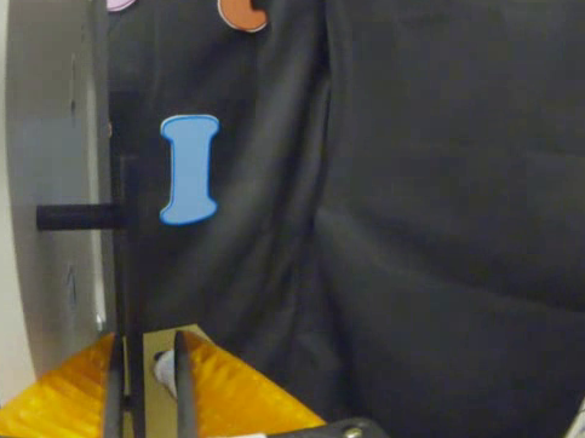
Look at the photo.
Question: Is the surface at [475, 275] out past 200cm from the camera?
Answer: no

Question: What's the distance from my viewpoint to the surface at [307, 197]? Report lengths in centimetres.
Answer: Approximately 127.7cm.

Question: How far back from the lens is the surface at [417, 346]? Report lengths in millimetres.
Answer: About 1068mm.

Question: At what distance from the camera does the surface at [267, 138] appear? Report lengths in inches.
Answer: I'd say 44.4in.

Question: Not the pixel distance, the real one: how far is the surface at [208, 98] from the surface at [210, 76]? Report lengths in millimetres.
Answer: The distance is about 69mm.

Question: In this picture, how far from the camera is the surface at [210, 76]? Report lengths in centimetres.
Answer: 97.2cm, roughly.

